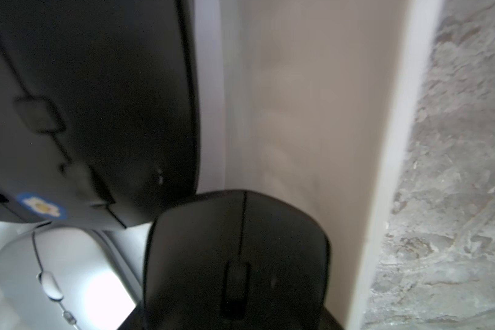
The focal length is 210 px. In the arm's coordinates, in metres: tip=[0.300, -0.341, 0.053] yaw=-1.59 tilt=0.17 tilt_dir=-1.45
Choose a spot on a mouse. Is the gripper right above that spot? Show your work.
Mouse: pixel (57, 274)
Where the gripper would land: (216, 239)
Offset right in the image ≈ -0.076 m
Offset up in the image ≈ 0.008 m, ignoring height (the point only appears below the landing spot because of the viewpoint)
Image right, in the arm's axes = (cos(yaw), sin(yaw)) = (cos(-1.59), sin(-1.59)) = (-0.019, -1.000)
Image up, in the arm's axes = (-sin(yaw), cos(yaw)) = (1.000, -0.019)
Move = offset right × image right + offset up × image up = -0.076 × (-0.019, -1.000) + 0.008 × (1.000, -0.019) = (0.009, 0.076) m
New position = tip + move = (0.300, -0.341) + (0.009, 0.076) = (0.309, -0.265) m
Length of the move = √(0.009² + 0.076²) = 0.077 m
Lined up (within 0.02 m)? 0.077 ≥ 0.02, so no
